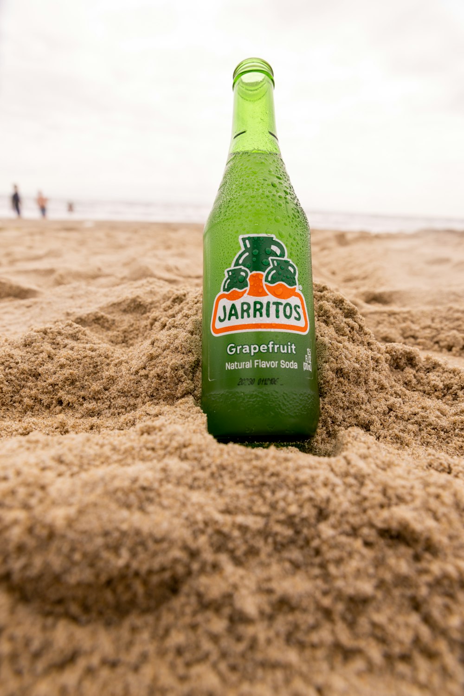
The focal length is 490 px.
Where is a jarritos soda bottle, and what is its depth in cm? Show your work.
Position in the image: (257, 283)
Opposite edges: (252, 58), (263, 439)
Apparent span = sqrt((263 - 252)**2 + (439 - 58)**2) = 381 px
Physical span ~ 22.5 cm
Depth = focal length * physical span / apparent span = 490 * 22.5 / 381 = 28.9 cm
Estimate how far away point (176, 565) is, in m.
0.192
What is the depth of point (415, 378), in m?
0.352
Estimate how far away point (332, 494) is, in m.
0.219
